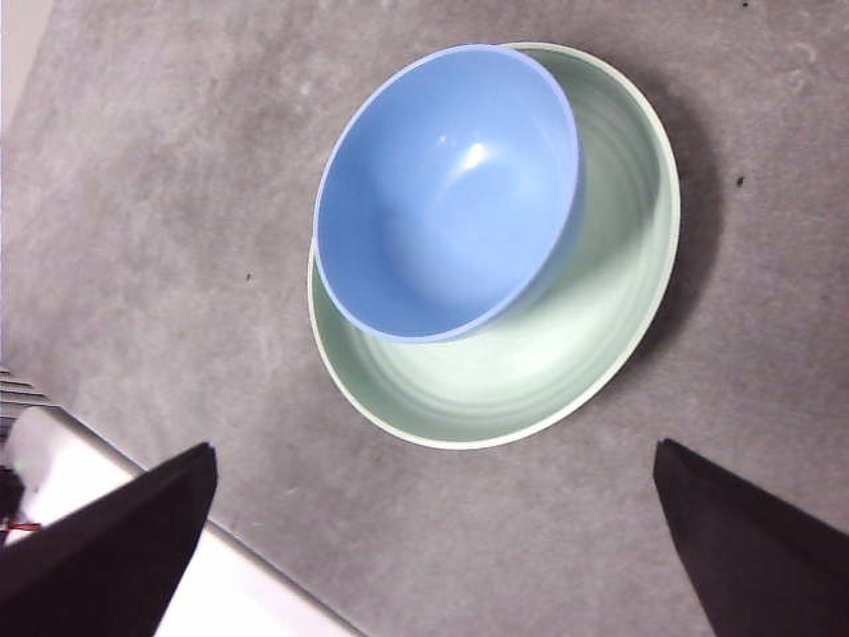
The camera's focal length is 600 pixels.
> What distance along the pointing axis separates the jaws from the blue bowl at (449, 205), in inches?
8.8 inches
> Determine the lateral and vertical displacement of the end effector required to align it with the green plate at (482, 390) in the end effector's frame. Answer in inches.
right: 0.9 inches, down: 2.7 inches
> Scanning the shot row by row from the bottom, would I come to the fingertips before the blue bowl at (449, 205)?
yes
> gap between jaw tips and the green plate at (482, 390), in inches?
6.8 inches
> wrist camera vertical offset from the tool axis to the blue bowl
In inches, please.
up: 0.4 inches
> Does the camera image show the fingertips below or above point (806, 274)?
below
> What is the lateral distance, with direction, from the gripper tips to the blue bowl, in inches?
right: 0.3 inches
